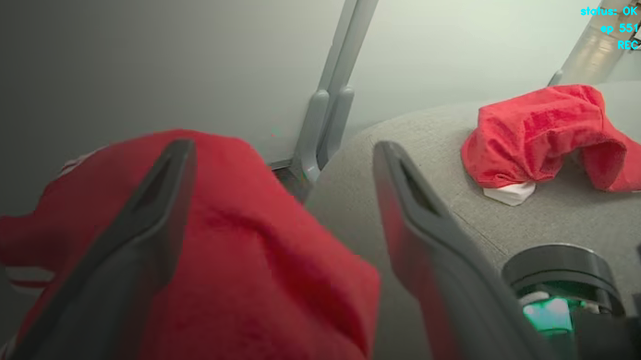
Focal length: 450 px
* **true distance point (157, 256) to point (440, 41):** 0.970 m.
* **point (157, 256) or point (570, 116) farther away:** Point (570, 116).
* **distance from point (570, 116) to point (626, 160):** 0.085 m.
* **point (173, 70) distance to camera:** 0.597 m.
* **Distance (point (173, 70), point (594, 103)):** 0.508 m.
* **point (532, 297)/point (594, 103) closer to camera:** Point (532, 297).
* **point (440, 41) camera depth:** 0.955 m.
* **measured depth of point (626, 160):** 0.492 m.
